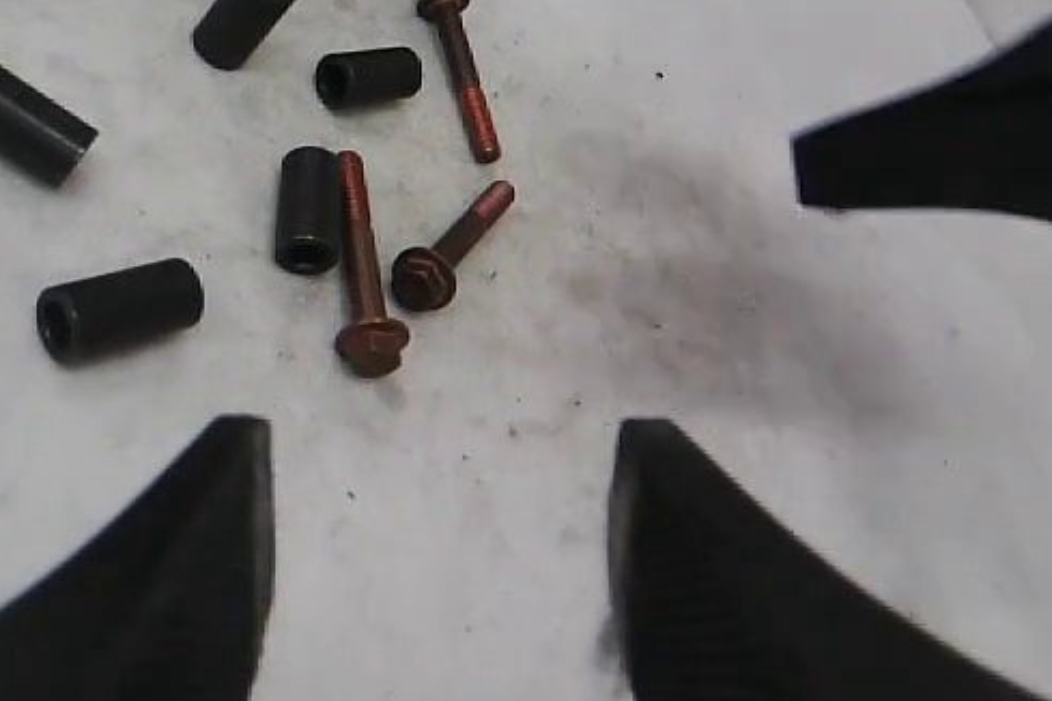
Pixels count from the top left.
The physical width of the lone sleeve at pixel (x=121, y=310) comes out to two centimetres.
